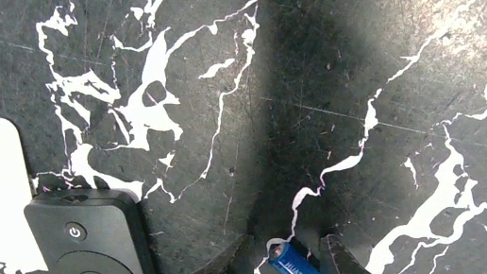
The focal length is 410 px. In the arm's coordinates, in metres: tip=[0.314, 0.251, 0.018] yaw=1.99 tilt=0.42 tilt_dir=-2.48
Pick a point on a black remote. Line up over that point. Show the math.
Black remote: pixel (83, 221)
Going straight down, the gripper lands at: (284, 241)
Error right in the picture: about -0.068 m
Error up in the picture: about 0.012 m
Picture right, in the arm's axes = (cos(yaw), sin(yaw)) = (cos(1.99), sin(1.99)) = (-0.407, 0.913)
Picture up, in the arm's axes = (-sin(yaw), cos(yaw)) = (-0.913, -0.407)
Move = error right * picture right + error up * picture up = -0.068 * (-0.407, 0.913) + 0.012 * (-0.913, -0.407) = (0.017, -0.067) m
New position = tip + move = (0.314, 0.251) + (0.017, -0.067) = (0.331, 0.184) m
Distance to move = sqrt(0.017^2 + (-0.067)^2) = 0.069 m
Lined up already (within 0.02 m)? 0.069 >= 0.02, so no
